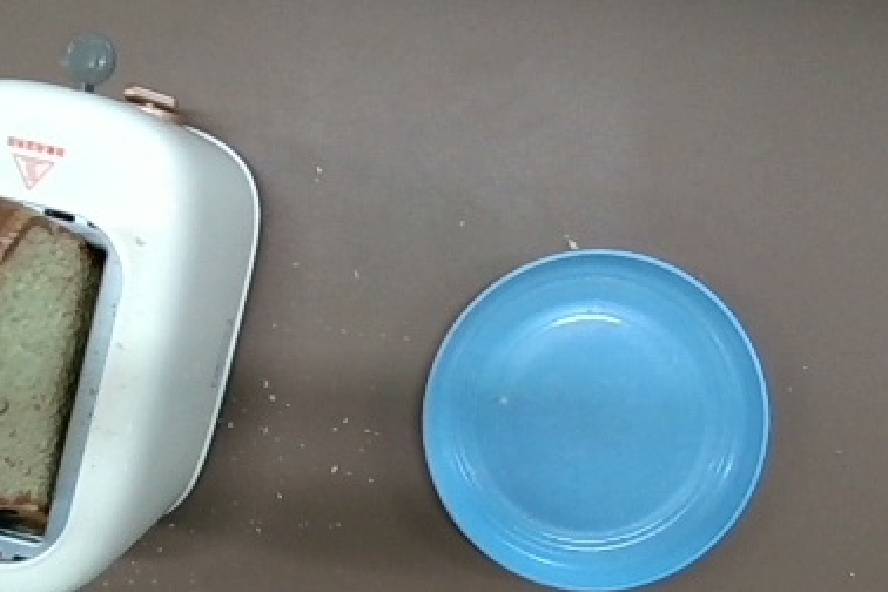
Would the white toaster be on the right or left hand side of a person looking over the camera's shoulder?

left

Does the right side of the frame lie nearer to the white toaster than the left side does?

no

